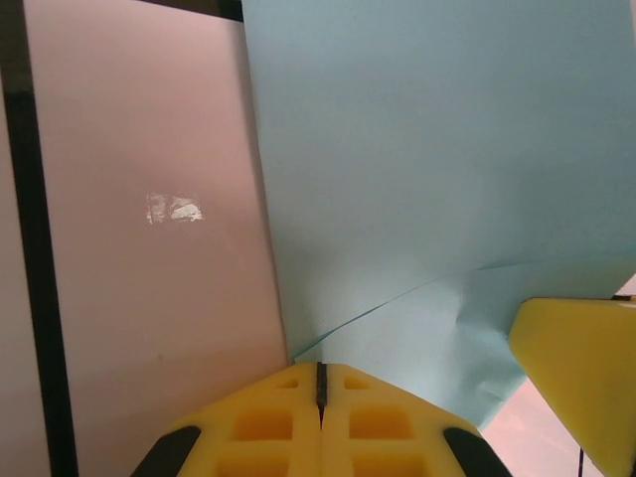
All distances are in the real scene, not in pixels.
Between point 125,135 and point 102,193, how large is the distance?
0.42 inches

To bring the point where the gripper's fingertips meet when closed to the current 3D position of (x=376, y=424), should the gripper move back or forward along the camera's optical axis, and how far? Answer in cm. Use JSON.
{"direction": "back", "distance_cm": 2.2}

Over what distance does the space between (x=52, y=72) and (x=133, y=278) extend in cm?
3.6

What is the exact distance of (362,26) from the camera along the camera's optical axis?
9.0 cm

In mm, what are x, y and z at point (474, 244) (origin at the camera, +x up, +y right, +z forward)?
(-1, 47, 115)

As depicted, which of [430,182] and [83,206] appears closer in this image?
[83,206]

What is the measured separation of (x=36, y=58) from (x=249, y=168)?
0.04 meters

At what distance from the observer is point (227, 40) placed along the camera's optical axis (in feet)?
0.25

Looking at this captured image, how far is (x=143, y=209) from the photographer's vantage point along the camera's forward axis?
0.233ft

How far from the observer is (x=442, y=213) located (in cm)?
10.9

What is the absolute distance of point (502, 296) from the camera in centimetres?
11.9

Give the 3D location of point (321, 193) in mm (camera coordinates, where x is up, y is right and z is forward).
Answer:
(11, 1, 90)

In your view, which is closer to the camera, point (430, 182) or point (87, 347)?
point (87, 347)

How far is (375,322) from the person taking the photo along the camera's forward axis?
102 millimetres

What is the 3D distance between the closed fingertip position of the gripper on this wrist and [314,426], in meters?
0.03

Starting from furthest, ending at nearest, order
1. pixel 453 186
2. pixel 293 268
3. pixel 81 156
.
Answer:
pixel 453 186
pixel 293 268
pixel 81 156

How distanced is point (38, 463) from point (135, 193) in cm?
4.9

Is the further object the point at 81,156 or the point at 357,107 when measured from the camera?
the point at 357,107

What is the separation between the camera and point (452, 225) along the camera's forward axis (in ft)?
0.36

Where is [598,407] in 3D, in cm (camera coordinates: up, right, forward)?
(-3.3, 5.6, 7.7)

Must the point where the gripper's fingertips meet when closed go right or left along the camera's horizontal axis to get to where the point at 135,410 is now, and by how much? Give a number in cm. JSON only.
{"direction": "left", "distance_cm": 3.6}

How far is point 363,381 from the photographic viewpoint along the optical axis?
8.1cm

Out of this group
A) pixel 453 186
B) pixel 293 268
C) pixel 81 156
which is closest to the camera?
pixel 81 156

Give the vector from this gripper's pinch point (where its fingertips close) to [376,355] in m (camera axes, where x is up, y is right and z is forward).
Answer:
(0.004, 0.014, 0.010)

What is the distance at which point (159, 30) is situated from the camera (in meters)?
0.07

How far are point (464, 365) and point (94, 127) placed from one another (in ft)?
0.37
